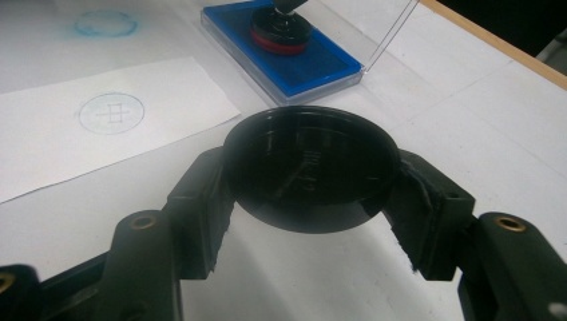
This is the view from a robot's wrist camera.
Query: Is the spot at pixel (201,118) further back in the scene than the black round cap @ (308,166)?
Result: yes
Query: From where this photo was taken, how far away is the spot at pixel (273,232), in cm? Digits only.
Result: 16.0
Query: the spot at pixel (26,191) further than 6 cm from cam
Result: yes
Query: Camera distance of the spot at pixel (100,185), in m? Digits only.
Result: 0.160
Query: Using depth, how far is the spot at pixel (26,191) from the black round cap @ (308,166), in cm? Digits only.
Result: 15.4
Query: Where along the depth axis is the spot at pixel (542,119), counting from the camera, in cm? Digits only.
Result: 27.9
